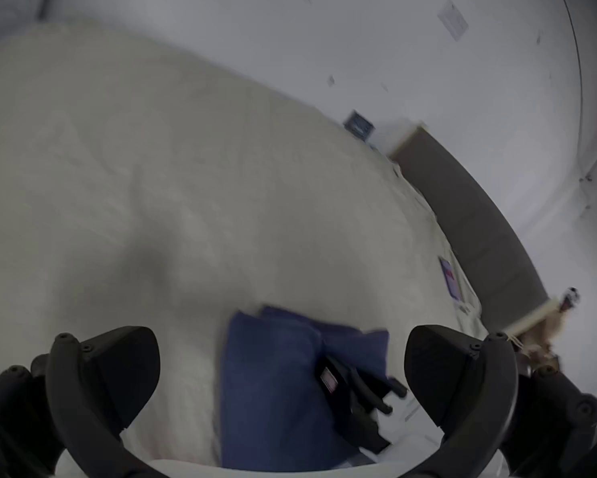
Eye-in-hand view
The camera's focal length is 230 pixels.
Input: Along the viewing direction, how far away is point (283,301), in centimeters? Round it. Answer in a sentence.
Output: From where the picture was taken, point (283,301) is about 27 centimeters away.
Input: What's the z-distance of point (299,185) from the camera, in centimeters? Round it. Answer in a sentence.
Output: The depth of point (299,185) is 43 centimeters.
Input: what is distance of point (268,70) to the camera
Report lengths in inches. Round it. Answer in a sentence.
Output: The distance from the camera to point (268,70) is 33 inches.
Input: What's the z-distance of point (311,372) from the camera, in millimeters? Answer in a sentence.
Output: Relative to the camera, point (311,372) sits at a depth of 227 millimeters.
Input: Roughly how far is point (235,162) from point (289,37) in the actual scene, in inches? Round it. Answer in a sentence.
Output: From point (235,162) to point (289,37) it is 33 inches.
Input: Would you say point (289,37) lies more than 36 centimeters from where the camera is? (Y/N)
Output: Y.
